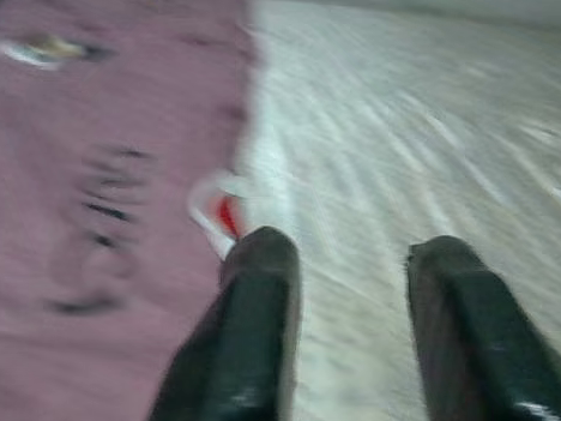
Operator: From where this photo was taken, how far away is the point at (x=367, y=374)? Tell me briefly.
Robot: 10.7 inches or so.
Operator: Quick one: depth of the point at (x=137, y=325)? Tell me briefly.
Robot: That's 10.1 inches.
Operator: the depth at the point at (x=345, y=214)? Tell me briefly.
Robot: It's about 16.4 inches away.
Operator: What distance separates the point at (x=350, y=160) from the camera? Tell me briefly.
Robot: It's roughly 19.8 inches from the lens.
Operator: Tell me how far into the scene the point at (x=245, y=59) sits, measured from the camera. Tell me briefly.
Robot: I'd estimate 27.5 inches.
